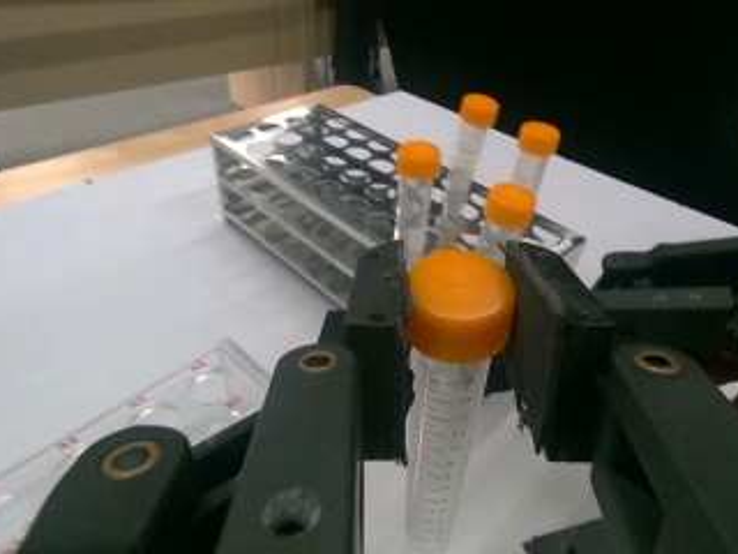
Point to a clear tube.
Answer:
(446, 391)

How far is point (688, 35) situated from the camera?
886 millimetres

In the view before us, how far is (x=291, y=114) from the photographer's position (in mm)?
397

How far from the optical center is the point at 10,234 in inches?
14.86

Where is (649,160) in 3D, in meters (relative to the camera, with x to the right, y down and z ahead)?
(0.603, -0.251, 1.035)

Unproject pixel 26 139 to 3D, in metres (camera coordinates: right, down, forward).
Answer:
(-1.277, -0.513, 1.952)

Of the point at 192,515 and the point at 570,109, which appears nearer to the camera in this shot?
the point at 192,515

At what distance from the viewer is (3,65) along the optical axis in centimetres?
133.3

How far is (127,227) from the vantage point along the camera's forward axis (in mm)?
393

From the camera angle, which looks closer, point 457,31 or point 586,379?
point 586,379

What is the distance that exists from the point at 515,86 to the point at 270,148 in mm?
1063

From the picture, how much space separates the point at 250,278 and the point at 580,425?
0.988 feet

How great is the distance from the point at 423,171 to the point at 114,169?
1.262 feet

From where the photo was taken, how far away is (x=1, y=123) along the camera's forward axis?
204.7cm

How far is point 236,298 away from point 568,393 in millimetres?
287

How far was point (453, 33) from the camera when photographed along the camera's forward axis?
1.323m

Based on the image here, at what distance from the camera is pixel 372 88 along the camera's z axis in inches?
63.63

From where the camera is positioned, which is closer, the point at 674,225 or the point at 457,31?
the point at 674,225
